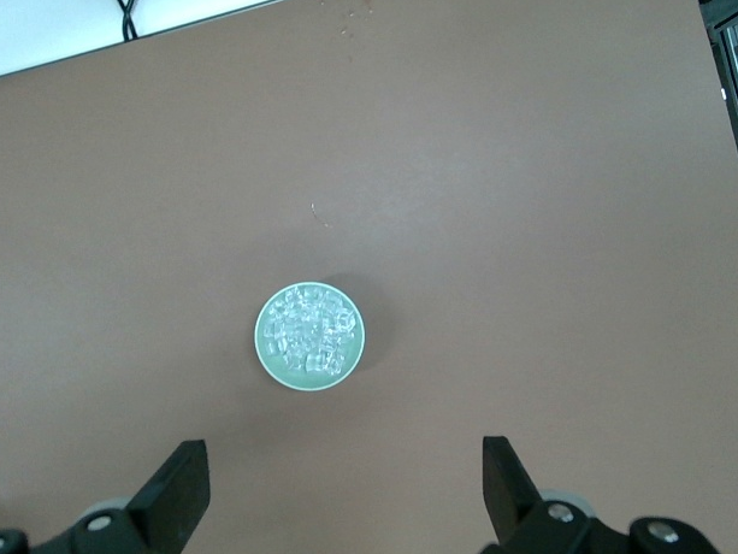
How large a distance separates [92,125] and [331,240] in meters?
0.342

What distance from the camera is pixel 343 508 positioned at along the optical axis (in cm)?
63.6

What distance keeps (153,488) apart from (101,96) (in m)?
0.632

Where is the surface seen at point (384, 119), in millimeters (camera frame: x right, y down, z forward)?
(21, -209, 619)

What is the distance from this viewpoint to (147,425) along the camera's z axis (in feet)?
2.035

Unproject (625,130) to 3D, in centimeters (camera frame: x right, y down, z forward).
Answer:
(35.5, -20.3, 63.3)

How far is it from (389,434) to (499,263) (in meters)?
0.277

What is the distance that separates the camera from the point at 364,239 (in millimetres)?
623

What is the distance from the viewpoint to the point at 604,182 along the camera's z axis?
0.635 metres

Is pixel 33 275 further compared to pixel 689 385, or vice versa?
pixel 689 385

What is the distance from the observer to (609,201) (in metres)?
0.636

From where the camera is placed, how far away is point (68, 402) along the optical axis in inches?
24.20

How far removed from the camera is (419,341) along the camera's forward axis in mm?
632

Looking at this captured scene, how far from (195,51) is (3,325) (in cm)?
43.6

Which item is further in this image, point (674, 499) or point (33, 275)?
point (674, 499)

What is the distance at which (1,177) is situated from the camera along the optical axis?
1.970 feet

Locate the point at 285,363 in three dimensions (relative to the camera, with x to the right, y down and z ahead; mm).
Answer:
(-104, 108, 588)

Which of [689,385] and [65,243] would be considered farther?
[689,385]

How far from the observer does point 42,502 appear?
0.618 m

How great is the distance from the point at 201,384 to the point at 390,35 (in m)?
0.528

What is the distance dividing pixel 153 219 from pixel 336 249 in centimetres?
24.2
